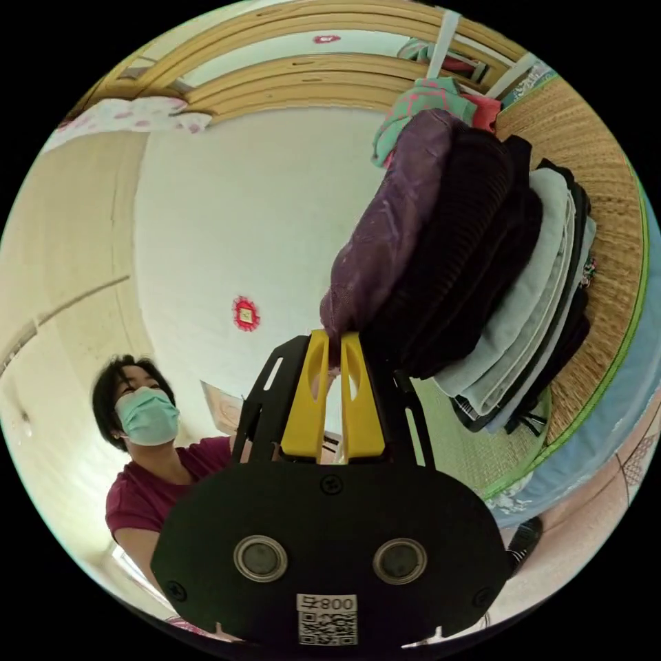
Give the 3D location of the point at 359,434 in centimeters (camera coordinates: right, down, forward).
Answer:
(0.9, 3.6, 6.5)

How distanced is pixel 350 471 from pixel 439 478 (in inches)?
1.09

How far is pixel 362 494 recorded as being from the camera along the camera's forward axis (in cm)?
4.2

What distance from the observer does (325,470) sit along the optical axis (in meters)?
0.048

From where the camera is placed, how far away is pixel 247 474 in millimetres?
45

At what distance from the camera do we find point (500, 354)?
0.123 metres

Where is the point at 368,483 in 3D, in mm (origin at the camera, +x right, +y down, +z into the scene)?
(10, 41, 45)

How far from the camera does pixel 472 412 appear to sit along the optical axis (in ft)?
0.540

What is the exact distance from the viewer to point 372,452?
2.37 inches

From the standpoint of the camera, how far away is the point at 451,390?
15.6 centimetres

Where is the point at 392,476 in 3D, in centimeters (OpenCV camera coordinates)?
(1.7, 4.0, 4.6)

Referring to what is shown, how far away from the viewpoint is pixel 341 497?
42 mm

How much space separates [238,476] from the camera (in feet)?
0.146

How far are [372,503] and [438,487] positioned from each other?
0.81 inches

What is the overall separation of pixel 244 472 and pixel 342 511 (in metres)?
0.030
